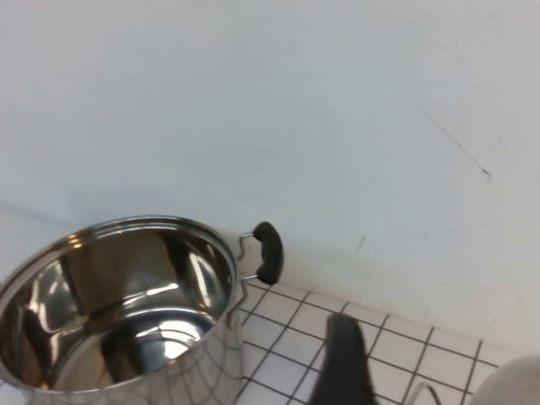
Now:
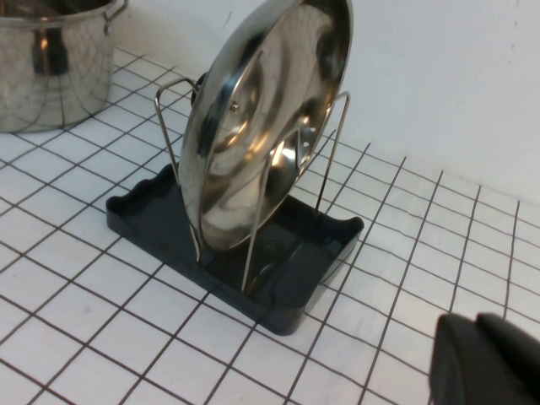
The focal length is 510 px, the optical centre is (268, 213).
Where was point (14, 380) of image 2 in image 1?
out of view
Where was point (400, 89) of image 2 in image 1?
out of view
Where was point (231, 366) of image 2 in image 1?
out of view
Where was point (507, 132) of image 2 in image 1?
out of view
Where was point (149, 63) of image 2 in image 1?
[280, 297]
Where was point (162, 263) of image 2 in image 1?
out of view
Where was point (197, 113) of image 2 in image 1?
out of view
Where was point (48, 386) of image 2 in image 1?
out of view
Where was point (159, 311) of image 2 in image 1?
out of view
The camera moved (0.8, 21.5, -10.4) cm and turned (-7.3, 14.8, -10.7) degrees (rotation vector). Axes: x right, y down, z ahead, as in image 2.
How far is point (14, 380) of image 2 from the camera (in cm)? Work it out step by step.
Match in image 1: out of view, so can't triangulate
Depth by eye ≈ 34.4 cm
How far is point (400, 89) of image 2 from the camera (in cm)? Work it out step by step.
Match in image 1: out of view, so can't triangulate
Depth by eye ≈ 62.3 cm
